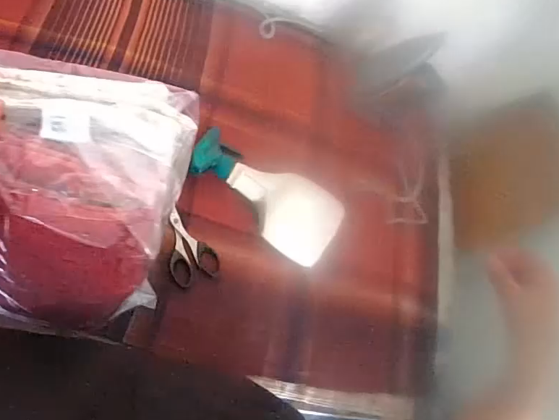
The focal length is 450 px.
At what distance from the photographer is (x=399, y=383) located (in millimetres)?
644

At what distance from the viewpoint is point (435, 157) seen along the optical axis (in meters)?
0.82

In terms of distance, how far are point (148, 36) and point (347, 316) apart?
1.715ft

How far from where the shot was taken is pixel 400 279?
70.2 cm

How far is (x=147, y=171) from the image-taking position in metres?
0.22

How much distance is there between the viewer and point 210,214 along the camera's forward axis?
0.58 m

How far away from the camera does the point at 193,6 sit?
71.8cm

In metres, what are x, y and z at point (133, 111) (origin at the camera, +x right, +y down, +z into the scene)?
(-0.080, -0.056, 0.235)

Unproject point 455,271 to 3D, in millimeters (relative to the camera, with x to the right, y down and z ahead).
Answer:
(348, 110, 805)

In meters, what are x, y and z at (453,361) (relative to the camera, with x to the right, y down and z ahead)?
(0.338, 0.254, 0.734)

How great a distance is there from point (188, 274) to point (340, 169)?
30.6cm

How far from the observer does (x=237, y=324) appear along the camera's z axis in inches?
22.10

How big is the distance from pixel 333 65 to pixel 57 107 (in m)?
0.65

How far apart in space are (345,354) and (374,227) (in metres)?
0.20

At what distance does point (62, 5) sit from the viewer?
603mm

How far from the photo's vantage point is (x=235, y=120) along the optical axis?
2.212 feet
